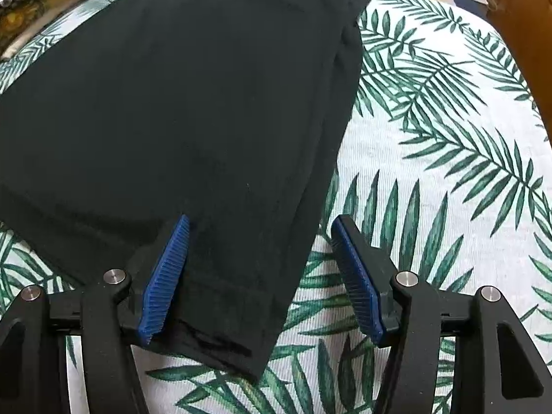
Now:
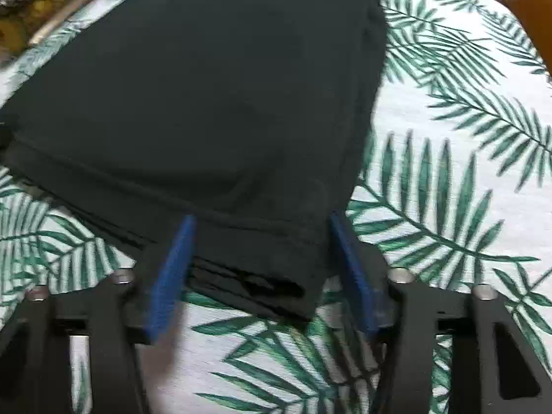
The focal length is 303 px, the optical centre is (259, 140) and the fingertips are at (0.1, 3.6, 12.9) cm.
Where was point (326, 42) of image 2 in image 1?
[291, 72]
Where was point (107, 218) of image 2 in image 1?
[61, 258]
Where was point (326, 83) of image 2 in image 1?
[287, 121]
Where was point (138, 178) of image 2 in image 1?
[90, 221]
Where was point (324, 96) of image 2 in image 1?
[283, 137]
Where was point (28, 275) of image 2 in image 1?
out of view
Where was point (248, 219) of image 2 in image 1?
[196, 273]
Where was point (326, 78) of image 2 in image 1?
[288, 115]
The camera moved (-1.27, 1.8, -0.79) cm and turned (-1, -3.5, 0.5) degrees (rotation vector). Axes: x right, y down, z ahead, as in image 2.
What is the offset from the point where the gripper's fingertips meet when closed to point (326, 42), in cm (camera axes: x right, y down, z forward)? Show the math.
In image 1: (291, 72)
Lens distortion: too large to triangulate
Estimated depth ≈ 17.8 cm
Right of the camera ≈ 4.2 cm
Down from the camera ≈ -6.1 cm
Offset = (right, down, depth) - fingertips = (4.2, -6.1, 17.8) - (0.1, 3.6, 12.9) = (4.1, -9.7, 4.9) cm
Would closing now pinch that exact spot? no
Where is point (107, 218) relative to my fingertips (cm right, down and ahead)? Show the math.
In image 1: (61, 258)
Lens distortion: too large to triangulate
Estimated depth ≈ 12.9 cm
Right of the camera ≈ -7.3 cm
Down from the camera ≈ 3.7 cm
Offset = (right, down, depth) - fingertips = (-7.3, 3.7, 12.9) - (0.1, 3.6, 12.9) = (-7.4, 0.1, 0.0) cm
Would closing now pinch that exact spot? no
